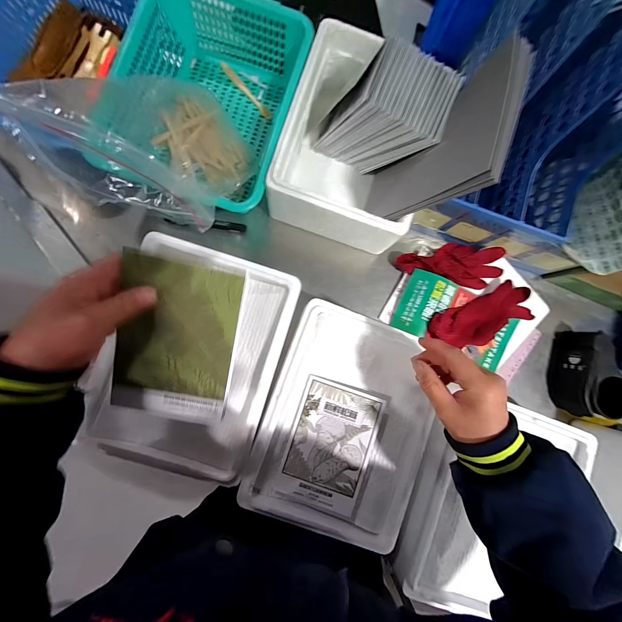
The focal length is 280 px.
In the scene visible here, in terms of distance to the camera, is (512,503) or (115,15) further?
(115,15)

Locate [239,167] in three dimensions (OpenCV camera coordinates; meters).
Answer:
(-0.133, -0.268, 0.515)

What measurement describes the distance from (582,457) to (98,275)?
67.9cm

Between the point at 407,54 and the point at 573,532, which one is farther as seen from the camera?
the point at 407,54

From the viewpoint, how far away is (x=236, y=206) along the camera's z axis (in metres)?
0.408

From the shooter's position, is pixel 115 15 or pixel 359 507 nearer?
pixel 359 507

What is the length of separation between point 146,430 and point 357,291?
0.412m

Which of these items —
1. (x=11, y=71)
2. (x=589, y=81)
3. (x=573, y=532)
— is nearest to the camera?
(x=573, y=532)

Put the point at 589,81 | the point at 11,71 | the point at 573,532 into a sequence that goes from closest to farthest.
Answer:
the point at 573,532, the point at 589,81, the point at 11,71

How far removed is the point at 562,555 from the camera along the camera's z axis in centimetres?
22.7

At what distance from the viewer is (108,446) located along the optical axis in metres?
0.358

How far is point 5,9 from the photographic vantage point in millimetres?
453

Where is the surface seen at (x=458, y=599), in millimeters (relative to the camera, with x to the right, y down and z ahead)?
(207, 407, 388)

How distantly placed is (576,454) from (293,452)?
1.435 ft

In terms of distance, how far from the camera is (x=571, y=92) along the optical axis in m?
0.404

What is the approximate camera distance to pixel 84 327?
224mm

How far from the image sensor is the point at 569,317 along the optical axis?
1.801 feet

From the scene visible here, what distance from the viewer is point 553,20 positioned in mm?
366

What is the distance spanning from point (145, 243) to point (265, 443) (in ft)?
1.056

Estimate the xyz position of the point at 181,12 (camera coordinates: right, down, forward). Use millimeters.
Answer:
(-224, -515, 475)

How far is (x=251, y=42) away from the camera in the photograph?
0.494 m

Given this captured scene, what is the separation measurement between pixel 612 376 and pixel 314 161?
66.4cm

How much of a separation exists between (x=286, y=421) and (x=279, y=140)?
1.368 feet
